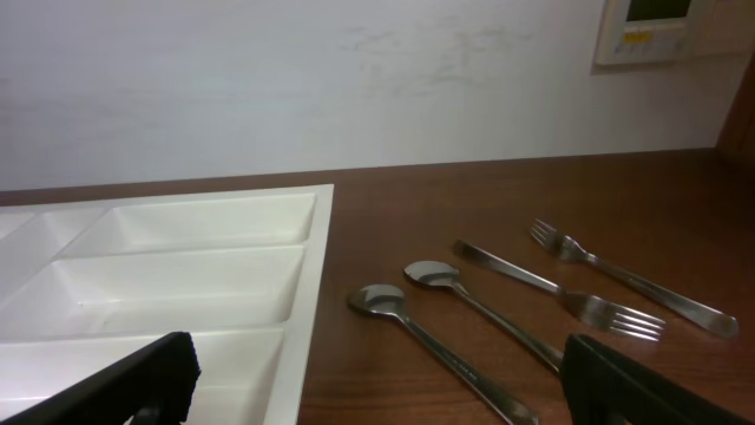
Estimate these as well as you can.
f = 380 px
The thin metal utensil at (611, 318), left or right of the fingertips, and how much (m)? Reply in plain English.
Lining my fingers up with the thin metal utensil at (611, 318) takes a sideways move of 0.196 m to the right.
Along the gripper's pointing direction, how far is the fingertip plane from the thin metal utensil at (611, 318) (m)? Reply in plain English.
The thin metal utensil at (611, 318) lies ahead of the gripper tips, along the gripper axis, by 0.180 m.
